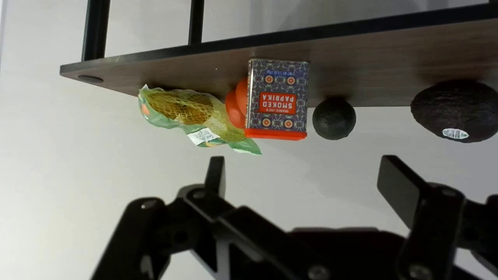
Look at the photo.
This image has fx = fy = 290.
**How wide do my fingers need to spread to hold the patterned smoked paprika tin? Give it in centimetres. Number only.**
5.9

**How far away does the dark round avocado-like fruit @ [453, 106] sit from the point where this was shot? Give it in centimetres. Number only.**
30.2

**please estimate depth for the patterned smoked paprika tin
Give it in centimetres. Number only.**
28.8

